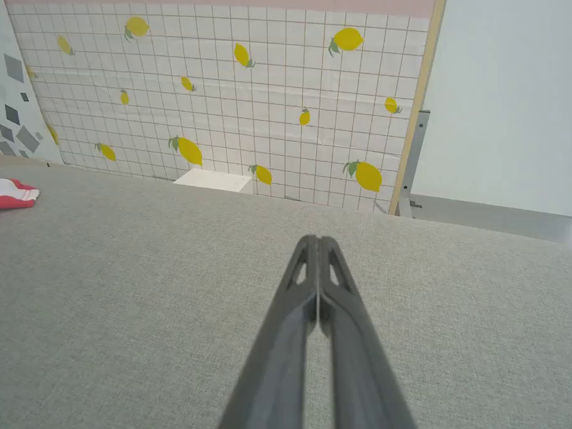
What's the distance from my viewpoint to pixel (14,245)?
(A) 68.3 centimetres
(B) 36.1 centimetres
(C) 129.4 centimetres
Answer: (B)
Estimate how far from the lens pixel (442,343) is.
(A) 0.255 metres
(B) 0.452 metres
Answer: (A)
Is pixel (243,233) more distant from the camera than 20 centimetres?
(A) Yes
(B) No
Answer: (A)
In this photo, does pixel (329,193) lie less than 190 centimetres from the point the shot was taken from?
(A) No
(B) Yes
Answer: (B)
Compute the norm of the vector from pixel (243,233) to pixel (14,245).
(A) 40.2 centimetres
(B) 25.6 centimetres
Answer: (B)
